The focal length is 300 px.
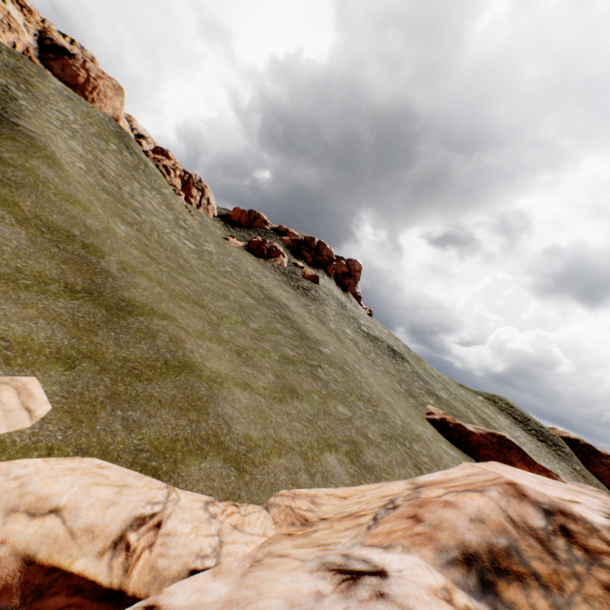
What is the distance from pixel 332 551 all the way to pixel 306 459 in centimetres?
579

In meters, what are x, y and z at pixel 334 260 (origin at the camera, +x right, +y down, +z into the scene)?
(5.31, -8.09, 55.69)

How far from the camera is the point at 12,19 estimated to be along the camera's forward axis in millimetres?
33438

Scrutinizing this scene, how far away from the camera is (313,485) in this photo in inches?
396

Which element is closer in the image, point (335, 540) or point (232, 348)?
point (335, 540)

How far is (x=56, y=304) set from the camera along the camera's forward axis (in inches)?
381

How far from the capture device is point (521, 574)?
14.0 feet

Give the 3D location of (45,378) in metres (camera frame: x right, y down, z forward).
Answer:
(-6.40, 1.82, 7.52)

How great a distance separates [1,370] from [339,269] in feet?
190

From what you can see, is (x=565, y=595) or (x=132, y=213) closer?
(x=565, y=595)

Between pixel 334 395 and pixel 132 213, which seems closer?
pixel 334 395

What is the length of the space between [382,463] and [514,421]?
54.0 m

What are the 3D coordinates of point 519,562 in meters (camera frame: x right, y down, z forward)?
(3.12, 3.75, 4.43)

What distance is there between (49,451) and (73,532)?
81.1 inches

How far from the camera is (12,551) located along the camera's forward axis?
4426 millimetres

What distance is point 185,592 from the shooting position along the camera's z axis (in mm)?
4695

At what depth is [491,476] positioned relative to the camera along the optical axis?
6.50 m

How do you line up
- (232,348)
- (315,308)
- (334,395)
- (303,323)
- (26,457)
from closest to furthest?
(26,457), (232,348), (334,395), (303,323), (315,308)

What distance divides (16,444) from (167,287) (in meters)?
10.5

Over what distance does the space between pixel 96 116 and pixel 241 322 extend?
32.4m

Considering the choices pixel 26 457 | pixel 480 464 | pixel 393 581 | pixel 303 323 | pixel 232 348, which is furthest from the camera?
pixel 303 323

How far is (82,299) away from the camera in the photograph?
1055 cm

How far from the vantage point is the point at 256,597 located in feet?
14.1
